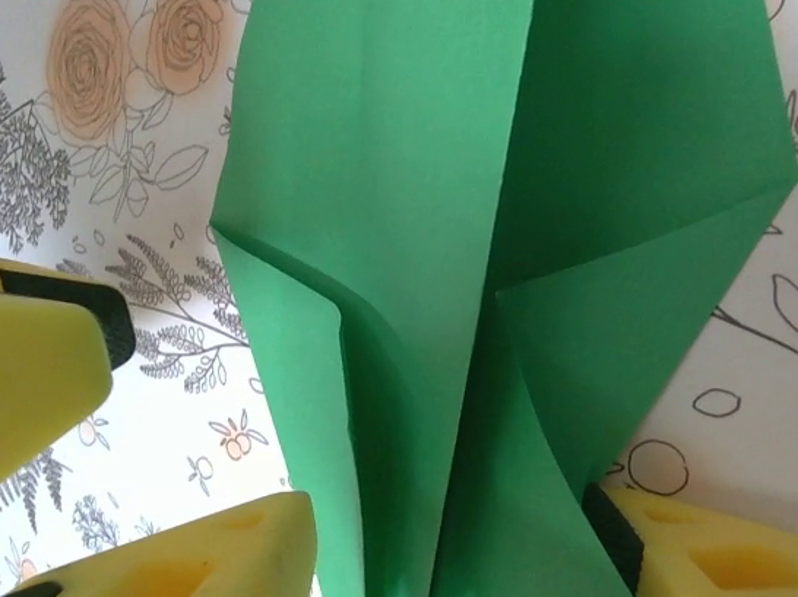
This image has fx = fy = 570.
Tell me the along-axis distance from the gripper's tips to the creased bright green paper sheet near (x=385, y=104).
A. 0.035 m B. 0.060 m
A
Must the jaws be moved left so they line up with the creased bright green paper sheet near (x=385, y=104)?
A. Yes B. No
A
up or down in the cam view to aim at the creased bright green paper sheet near (x=385, y=104)
A. up B. down
A
